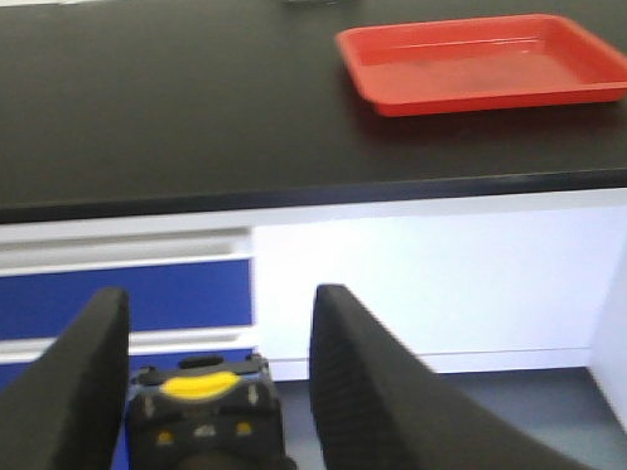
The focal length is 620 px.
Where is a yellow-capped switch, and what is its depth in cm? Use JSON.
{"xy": [206, 386], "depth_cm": 11.9}
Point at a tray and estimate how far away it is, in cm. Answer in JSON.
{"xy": [536, 58], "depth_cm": 86.9}
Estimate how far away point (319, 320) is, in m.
0.110
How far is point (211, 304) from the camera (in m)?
0.758
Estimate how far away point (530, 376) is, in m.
1.396
